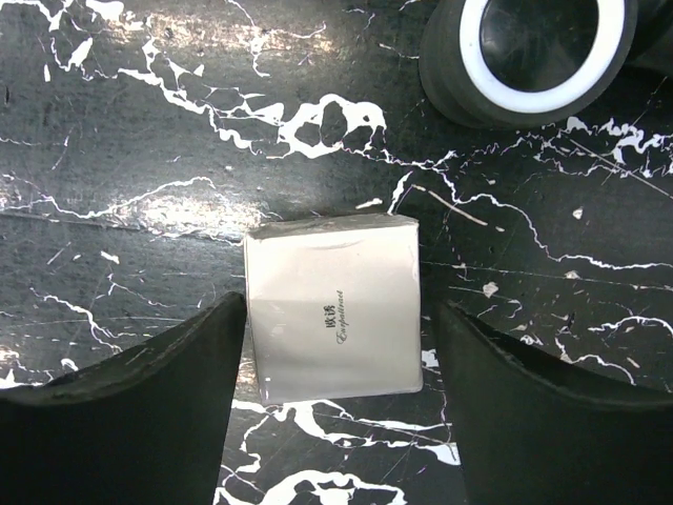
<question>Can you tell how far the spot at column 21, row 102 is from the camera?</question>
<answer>16.7 centimetres, roughly.</answer>
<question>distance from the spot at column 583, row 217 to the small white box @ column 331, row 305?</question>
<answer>Around 12.0 centimetres, point to point.</answer>
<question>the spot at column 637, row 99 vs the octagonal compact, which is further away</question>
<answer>This photo doesn't show any octagonal compact.</answer>
